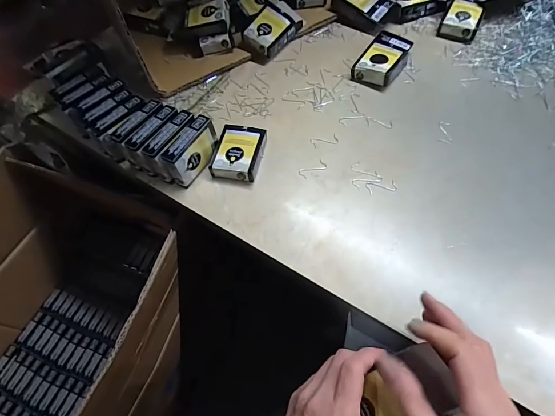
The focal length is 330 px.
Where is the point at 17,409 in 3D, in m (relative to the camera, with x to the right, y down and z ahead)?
(-0.470, 0.363, 0.602)

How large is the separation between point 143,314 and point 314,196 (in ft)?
0.82

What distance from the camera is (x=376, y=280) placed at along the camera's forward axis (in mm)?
347

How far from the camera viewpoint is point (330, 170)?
0.42 metres

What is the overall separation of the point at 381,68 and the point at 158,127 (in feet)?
1.02

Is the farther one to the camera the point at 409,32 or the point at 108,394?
the point at 409,32

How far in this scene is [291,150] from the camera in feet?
1.43

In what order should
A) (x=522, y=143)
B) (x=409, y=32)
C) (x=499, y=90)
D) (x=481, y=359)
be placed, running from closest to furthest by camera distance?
(x=481, y=359)
(x=522, y=143)
(x=499, y=90)
(x=409, y=32)

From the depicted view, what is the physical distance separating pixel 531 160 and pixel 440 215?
14.7 cm

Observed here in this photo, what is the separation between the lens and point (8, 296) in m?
0.62

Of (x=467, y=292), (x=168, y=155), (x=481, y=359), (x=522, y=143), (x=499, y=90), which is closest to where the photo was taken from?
(x=481, y=359)

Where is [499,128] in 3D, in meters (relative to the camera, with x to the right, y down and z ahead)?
(0.287, -0.103, 0.430)

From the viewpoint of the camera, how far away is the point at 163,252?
16.59 inches

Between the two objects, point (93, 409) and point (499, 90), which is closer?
point (93, 409)

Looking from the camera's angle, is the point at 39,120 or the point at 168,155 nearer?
the point at 168,155

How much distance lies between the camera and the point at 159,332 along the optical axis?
47.1 cm

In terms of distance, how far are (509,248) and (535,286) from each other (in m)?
0.04

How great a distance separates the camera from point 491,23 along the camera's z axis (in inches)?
21.05

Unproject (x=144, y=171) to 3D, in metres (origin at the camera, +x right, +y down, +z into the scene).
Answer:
(-0.167, -0.045, 0.418)

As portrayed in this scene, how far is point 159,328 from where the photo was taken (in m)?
0.47

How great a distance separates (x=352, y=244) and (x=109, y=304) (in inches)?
21.46

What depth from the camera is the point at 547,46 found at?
486 millimetres

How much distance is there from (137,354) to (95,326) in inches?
12.38
